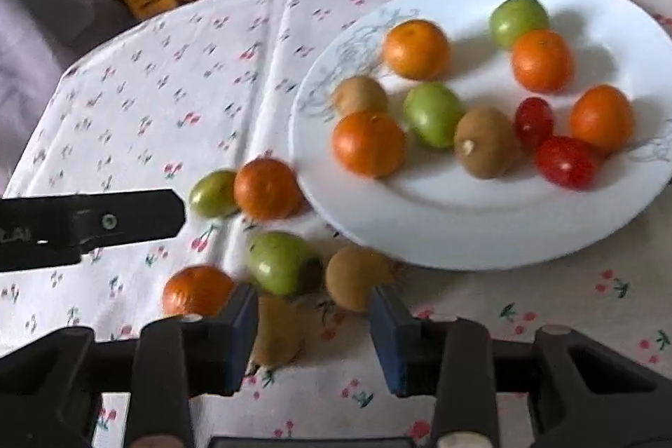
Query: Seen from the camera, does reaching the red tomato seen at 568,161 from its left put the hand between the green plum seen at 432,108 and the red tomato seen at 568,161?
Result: Yes
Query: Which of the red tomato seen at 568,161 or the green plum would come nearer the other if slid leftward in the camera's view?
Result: The red tomato
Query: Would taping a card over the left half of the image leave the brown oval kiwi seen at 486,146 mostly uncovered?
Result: Yes
